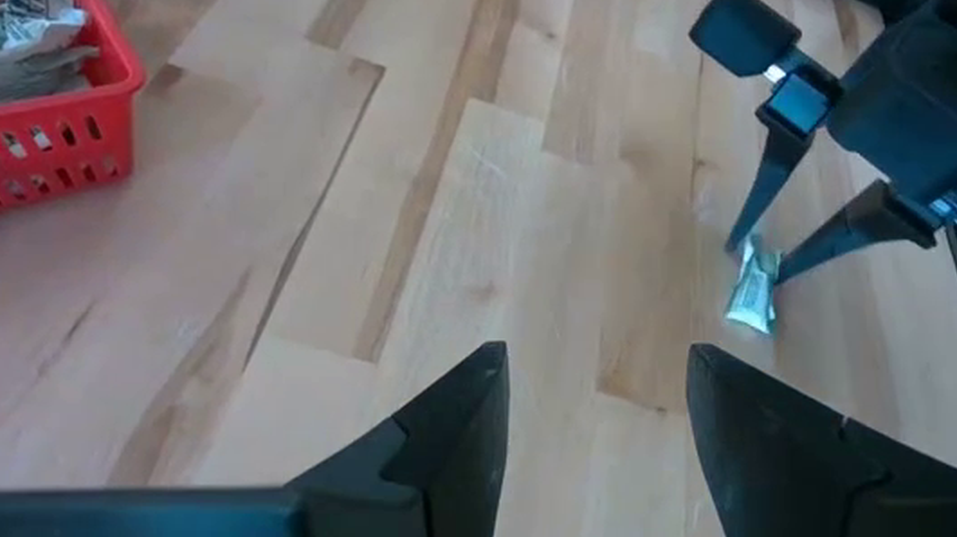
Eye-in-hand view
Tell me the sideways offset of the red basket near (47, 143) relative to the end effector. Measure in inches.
left 6.9 inches
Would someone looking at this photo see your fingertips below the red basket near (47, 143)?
yes
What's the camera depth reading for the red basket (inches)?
7.5 inches
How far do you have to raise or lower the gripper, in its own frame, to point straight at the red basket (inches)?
up 1.1 inches
